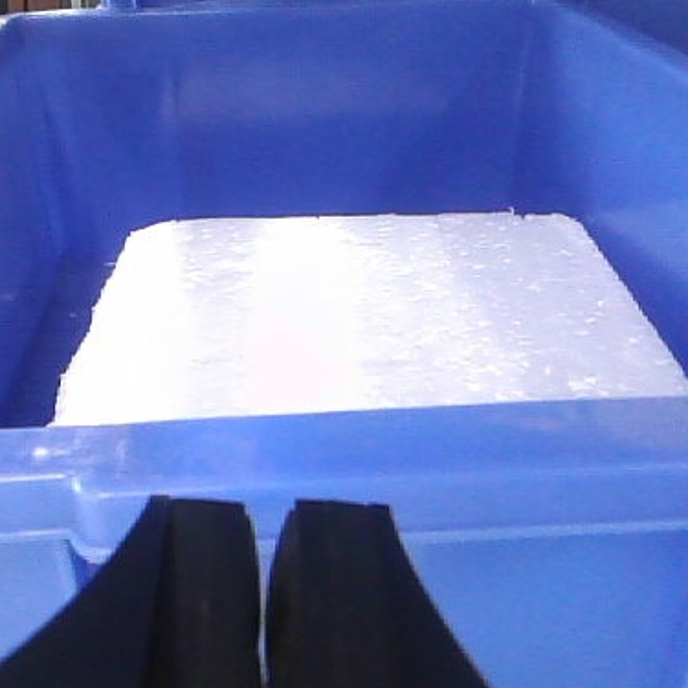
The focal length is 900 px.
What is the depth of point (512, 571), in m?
0.181
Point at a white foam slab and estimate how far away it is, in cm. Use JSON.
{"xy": [371, 310], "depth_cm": 40.0}
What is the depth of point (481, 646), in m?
0.197
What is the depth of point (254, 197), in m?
0.613
